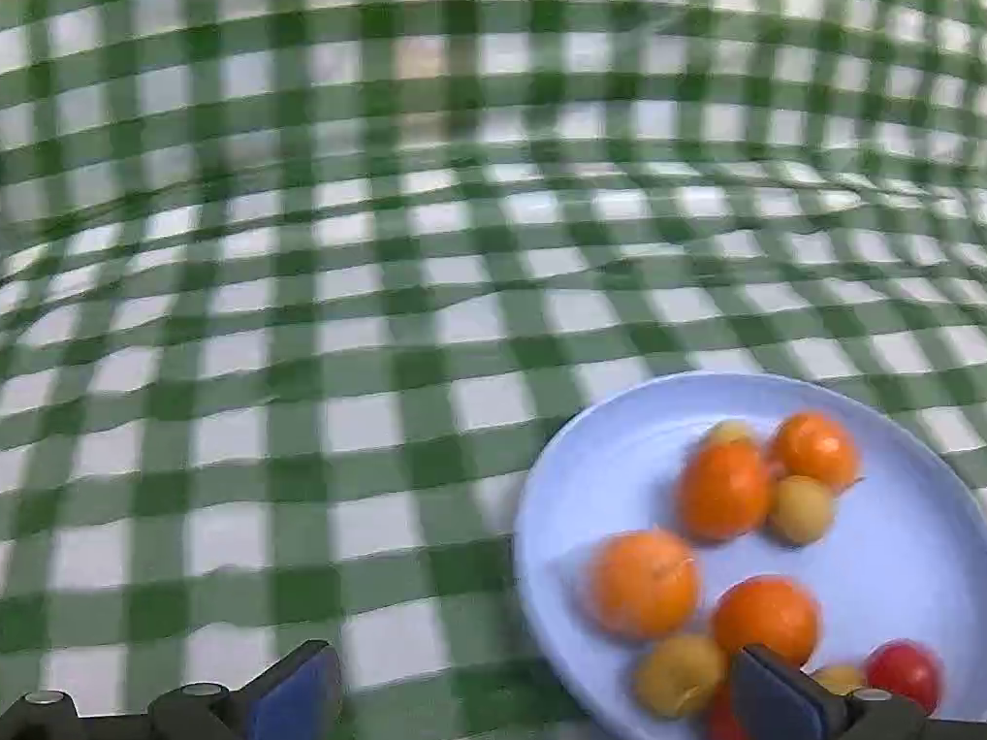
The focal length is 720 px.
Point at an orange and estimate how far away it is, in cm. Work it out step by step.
Location: (643, 582)
Endpoints: (588, 589), (698, 580)
Span in pixels = sqrt((698 - 588)^2 + (589 - 580)^2) = 110 px
Real span ≈ 3.7 cm
Distance from the camera = focal length * real span / span in pixels = 720 * 3.7 / 110 = 24.2 cm
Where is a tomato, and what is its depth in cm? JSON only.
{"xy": [907, 669], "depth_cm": 21.3}
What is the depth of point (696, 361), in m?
0.36
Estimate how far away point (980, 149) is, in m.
0.58
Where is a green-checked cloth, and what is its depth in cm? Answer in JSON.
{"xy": [346, 157], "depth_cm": 47.3}
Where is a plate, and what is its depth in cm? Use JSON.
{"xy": [911, 560], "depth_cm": 27.9}
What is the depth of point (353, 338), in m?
0.35
